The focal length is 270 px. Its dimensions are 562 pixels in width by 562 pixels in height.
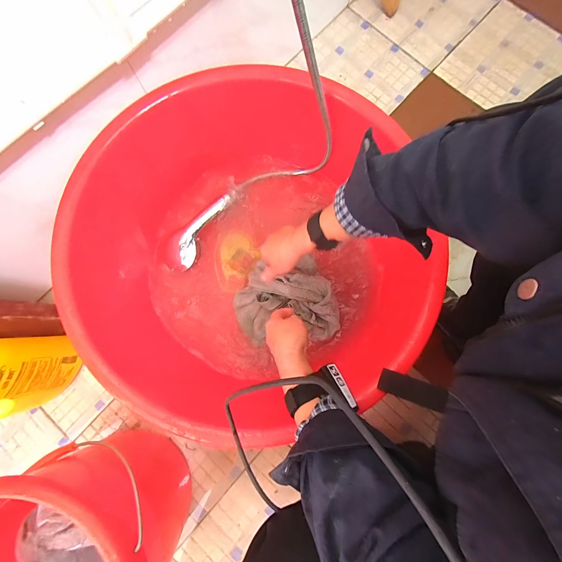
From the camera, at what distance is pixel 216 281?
0.588 meters

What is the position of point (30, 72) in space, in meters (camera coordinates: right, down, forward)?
(-0.308, -0.256, 0.330)

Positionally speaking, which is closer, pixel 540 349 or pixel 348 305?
pixel 540 349

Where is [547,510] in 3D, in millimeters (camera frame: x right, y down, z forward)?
(117, 101, 118)

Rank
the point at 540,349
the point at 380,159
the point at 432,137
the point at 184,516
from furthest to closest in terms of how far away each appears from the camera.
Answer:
the point at 184,516 > the point at 380,159 > the point at 432,137 > the point at 540,349

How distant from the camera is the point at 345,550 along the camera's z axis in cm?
20.4

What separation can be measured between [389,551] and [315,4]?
0.952 metres

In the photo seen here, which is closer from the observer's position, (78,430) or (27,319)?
(27,319)

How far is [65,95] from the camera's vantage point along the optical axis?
1.182 feet

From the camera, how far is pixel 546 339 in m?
0.165

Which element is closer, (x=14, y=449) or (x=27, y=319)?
(x=27, y=319)

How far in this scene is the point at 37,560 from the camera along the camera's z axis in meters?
0.371

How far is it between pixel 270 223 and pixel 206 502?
0.578 meters

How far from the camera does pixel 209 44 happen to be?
0.472 m

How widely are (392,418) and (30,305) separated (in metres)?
0.726

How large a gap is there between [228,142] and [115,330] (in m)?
0.435

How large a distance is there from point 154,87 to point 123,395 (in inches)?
19.56

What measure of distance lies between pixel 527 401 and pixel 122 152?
2.052 feet

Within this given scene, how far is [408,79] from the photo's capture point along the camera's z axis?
68.6 centimetres

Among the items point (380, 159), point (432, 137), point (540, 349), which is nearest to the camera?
point (540, 349)

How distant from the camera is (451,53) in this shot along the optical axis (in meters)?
0.688

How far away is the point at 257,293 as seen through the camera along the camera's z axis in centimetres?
56.2

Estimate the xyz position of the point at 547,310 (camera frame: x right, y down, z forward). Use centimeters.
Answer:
(16.4, 1.8, 16.5)
